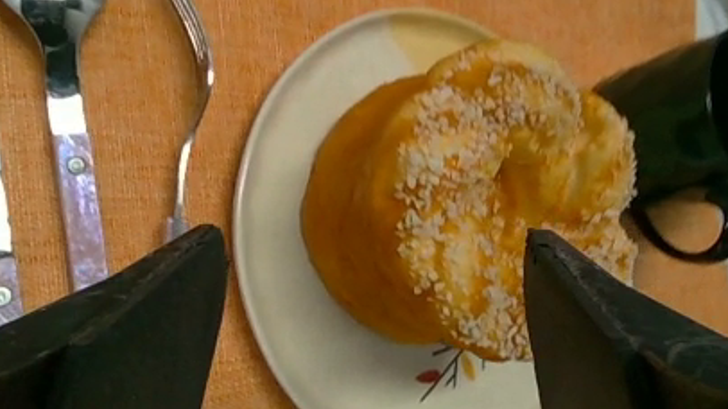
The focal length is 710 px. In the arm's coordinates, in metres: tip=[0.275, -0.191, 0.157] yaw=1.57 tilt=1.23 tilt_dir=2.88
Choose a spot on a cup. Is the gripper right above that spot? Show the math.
Cup: pixel (687, 140)
Spot straight below the gripper: (169, 289)
Offset right in the picture ~ 0.227 m
Offset up in the picture ~ 0.078 m
Picture right, in the arm's axes = (cos(yaw), sin(yaw)) = (cos(1.57), sin(1.57)) = (0.001, 1.000)
Picture up, in the arm's axes = (-sin(yaw), cos(yaw)) = (-1.000, 0.001)
Move = offset right * picture right + offset up * picture up = 0.227 * (0.001, 1.000) + 0.078 * (-1.000, 0.001) = (-0.078, 0.227) m
Target = tip + move = (0.275, -0.191) + (-0.078, 0.227) = (0.197, 0.036) m
Length of the move = sqrt((-0.078)**2 + 0.227**2) = 0.240 m
Lined up (within 0.02 m)? 0.240 >= 0.02, so no
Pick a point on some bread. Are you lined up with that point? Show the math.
Bread: pixel (468, 153)
Spot straight below the gripper: (169, 289)
Offset right in the picture ~ 0.066 m
Offset up in the picture ~ 0.041 m
Picture right, in the arm's axes = (cos(yaw), sin(yaw)) = (cos(1.57), sin(1.57)) = (0.001, 1.000)
Picture up, in the arm's axes = (-sin(yaw), cos(yaw)) = (-1.000, 0.001)
Move = offset right * picture right + offset up * picture up = 0.066 * (0.001, 1.000) + 0.041 * (-1.000, 0.001) = (-0.041, 0.066) m
Target = tip + move = (0.275, -0.191) + (-0.041, 0.066) = (0.234, -0.125) m
Length of the move = sqrt((-0.041)**2 + 0.066**2) = 0.078 m
Lined up (within 0.02 m)? 0.078 >= 0.02, so no
